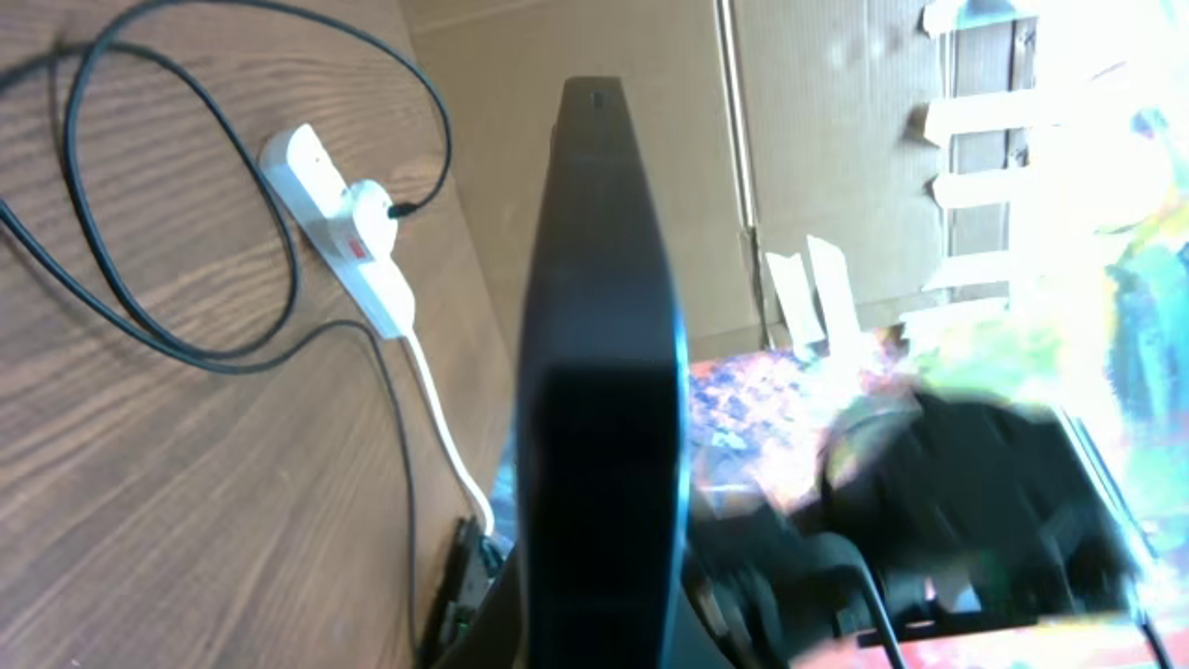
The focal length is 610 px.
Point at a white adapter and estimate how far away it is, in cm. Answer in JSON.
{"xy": [340, 212], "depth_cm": 46.7}
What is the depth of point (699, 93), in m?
0.876
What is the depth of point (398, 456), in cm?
56.4
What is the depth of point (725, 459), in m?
1.146
